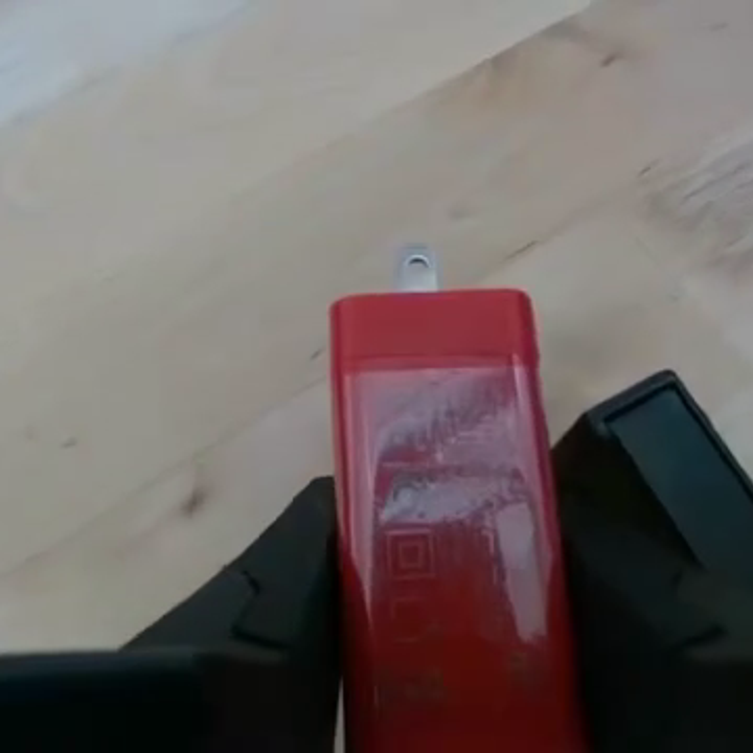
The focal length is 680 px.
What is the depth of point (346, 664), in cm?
7.8
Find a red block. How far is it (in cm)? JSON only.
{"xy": [438, 521], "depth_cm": 7.9}
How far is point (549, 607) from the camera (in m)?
0.08
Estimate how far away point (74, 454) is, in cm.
12.8
